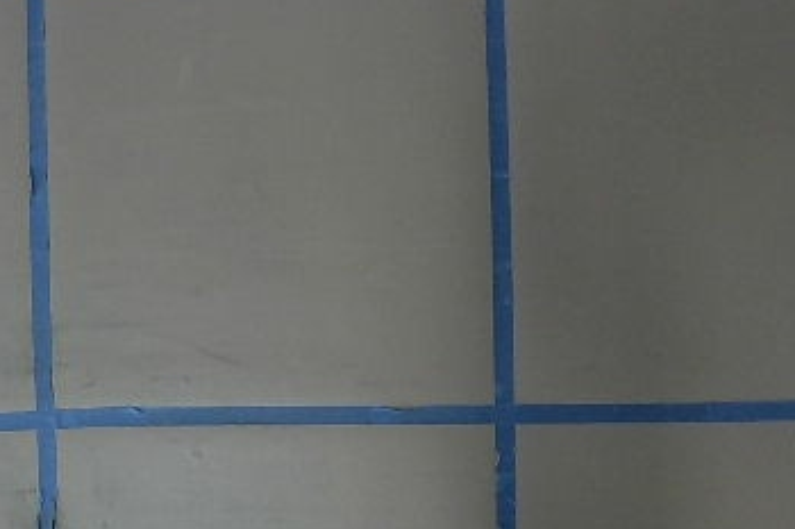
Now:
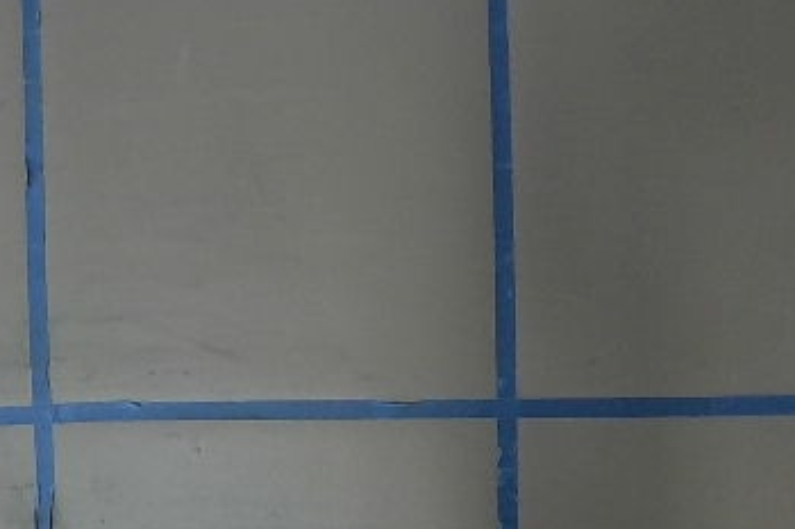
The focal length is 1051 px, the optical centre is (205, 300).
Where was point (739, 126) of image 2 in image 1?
[733, 135]
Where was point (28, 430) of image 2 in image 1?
[31, 435]
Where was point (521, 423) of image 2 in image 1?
[519, 429]
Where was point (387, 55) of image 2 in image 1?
[386, 66]
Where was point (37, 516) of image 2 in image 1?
[40, 521]
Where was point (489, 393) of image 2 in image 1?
[487, 399]
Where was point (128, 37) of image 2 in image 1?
[131, 48]
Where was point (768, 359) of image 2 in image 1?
[763, 366]
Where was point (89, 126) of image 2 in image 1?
[93, 135]
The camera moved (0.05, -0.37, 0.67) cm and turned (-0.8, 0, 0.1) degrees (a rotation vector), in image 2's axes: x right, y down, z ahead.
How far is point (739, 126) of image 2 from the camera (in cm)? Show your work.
In image 1: (733, 135)
Lens distortion: small
With the camera's turn undone = (733, 135) rotated by (0.8, 0, -0.1) degrees = (734, 119)
Shift in y = 119 - 126 = -7 px, too small to triangulate
Depth by eye ≈ 51.0 cm
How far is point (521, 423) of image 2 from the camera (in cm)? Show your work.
In image 1: (519, 429)
Lens distortion: small
With the camera's turn undone = (519, 429) rotated by (0.8, 0, -0.1) degrees = (519, 414)
Shift in y = 414 - 423 = -9 px, too small to triangulate
Depth by eye ≈ 52.6 cm
